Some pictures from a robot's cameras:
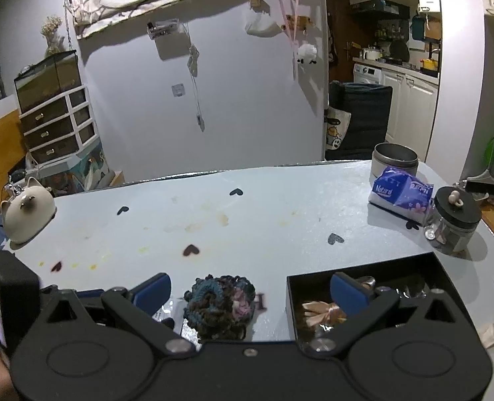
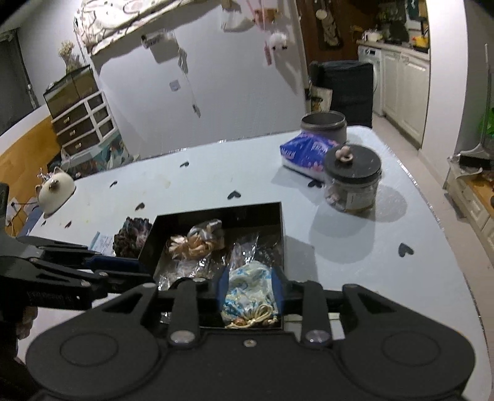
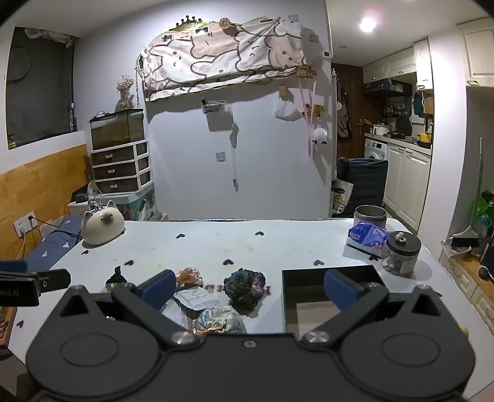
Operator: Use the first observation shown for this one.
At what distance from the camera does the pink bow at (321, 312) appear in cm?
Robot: approx. 24.5 cm
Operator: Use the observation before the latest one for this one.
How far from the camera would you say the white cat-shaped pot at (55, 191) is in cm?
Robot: approx. 60.3 cm
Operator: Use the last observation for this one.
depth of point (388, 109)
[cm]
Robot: approx. 275.1 cm
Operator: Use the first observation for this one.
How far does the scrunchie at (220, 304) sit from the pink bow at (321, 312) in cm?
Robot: approx. 11.3 cm
